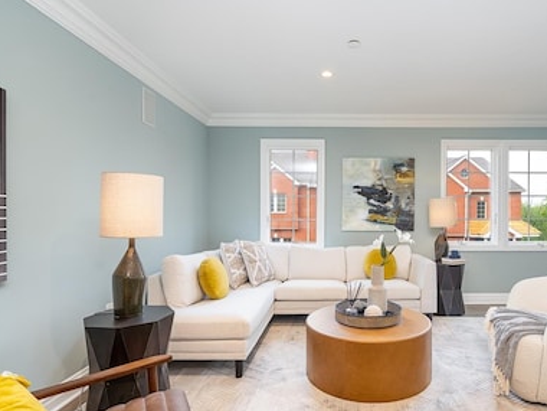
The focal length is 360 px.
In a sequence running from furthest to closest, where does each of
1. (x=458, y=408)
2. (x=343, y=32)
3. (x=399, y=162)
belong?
(x=399, y=162)
(x=343, y=32)
(x=458, y=408)

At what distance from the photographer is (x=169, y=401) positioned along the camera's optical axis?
1.65 metres

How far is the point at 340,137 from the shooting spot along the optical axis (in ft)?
16.3

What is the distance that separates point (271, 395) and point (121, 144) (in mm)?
2304

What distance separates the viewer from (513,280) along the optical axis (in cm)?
444

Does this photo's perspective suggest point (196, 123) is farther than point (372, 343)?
Yes

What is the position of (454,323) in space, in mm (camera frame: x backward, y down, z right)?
(-3721, 1320, 2029)

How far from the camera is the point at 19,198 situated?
2.34 metres

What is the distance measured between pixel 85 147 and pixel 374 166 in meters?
3.36

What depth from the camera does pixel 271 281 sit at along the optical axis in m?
4.29

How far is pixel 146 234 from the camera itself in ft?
7.57

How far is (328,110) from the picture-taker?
474cm

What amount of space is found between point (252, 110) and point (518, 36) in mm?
3232

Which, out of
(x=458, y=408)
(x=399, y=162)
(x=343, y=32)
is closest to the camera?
(x=458, y=408)

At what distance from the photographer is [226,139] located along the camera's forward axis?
17.3 feet

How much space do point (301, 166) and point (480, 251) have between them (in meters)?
2.76

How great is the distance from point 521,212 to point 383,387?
3.75 metres

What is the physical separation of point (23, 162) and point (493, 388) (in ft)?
10.8

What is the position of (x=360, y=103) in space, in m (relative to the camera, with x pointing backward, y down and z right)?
(-4.34, -1.24, 1.10)

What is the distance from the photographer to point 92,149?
9.61 ft

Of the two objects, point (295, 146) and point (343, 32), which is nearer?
point (343, 32)

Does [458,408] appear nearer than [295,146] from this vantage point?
Yes

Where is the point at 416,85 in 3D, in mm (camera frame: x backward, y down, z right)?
(-3637, -1255, 1529)
